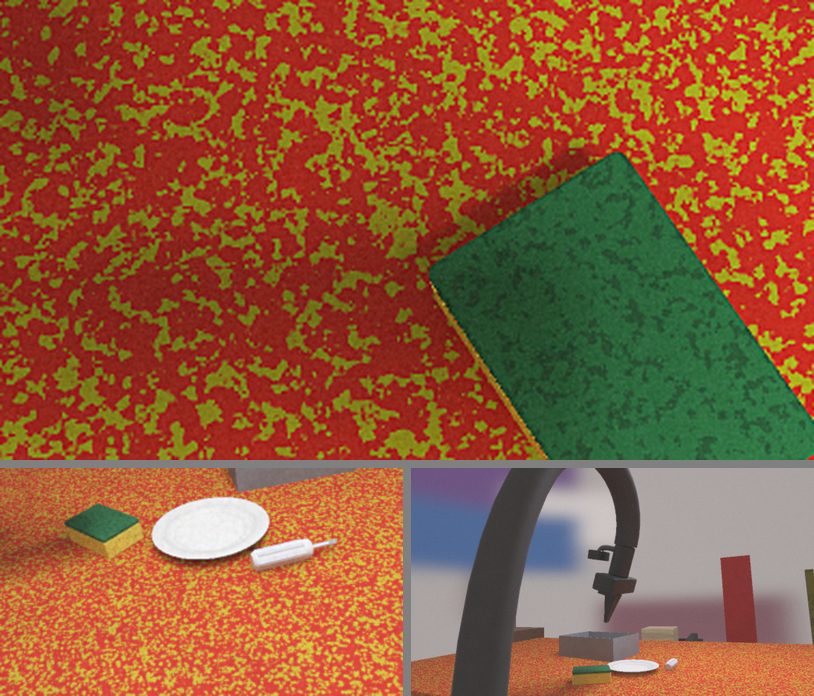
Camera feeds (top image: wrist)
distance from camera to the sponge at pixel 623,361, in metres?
about 0.273 m
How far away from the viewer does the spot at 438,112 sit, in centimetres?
about 33.1 cm
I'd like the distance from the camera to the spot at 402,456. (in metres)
about 0.304 m
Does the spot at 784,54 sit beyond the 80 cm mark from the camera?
no
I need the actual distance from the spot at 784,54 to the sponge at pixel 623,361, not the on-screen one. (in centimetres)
about 12.2 cm
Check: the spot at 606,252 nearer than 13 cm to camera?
no
